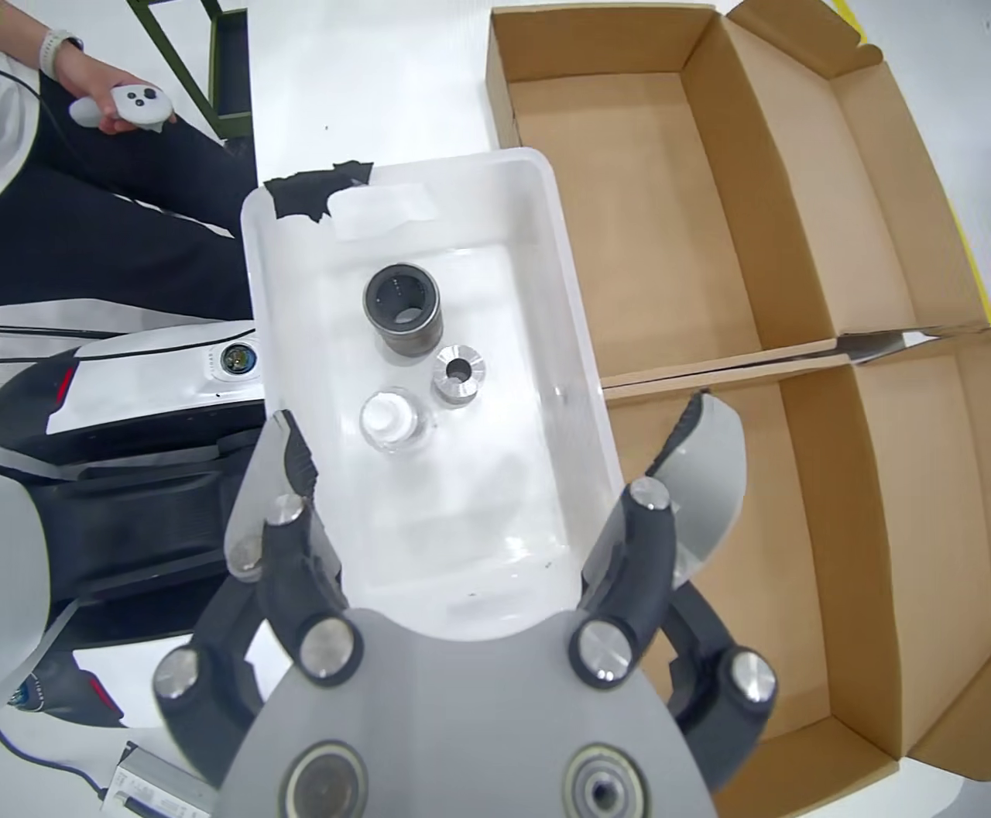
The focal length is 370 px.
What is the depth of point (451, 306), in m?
0.323
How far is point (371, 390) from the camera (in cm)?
31.0
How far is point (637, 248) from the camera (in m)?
0.334
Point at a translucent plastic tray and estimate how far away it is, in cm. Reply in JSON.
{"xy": [501, 296], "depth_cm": 32.6}
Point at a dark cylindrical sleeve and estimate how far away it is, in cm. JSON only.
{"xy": [402, 308], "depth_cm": 28.9}
